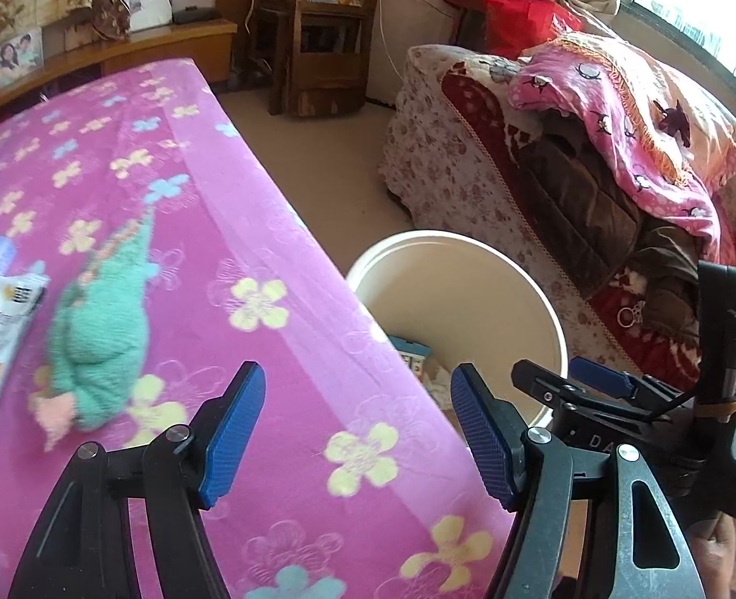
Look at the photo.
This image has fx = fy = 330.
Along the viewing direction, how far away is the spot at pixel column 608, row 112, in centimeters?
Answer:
That's 38.3 centimeters.
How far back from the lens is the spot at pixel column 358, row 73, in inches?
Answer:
I'd estimate 46.2 inches.
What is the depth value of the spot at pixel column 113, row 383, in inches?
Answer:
It's 4.7 inches away.
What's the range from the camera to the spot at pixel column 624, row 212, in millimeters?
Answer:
Somewhere near 442 millimeters.
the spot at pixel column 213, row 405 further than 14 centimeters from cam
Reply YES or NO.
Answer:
NO
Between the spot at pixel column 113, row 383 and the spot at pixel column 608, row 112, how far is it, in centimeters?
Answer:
Roughly 68.4 centimeters.
